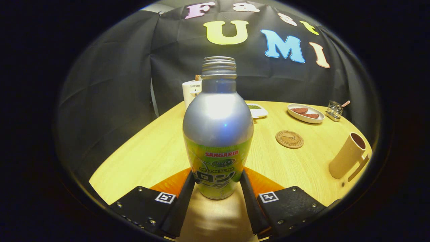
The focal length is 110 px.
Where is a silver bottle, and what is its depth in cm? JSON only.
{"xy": [217, 127], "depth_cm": 7.5}
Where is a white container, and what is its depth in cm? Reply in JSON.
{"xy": [192, 92], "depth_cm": 36.8}
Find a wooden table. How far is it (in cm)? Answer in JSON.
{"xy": [151, 151], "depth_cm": 26.1}
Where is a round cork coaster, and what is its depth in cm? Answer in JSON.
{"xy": [289, 139], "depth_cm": 27.9}
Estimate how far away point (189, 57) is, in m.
0.600
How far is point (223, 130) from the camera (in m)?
0.075
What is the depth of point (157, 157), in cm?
23.8
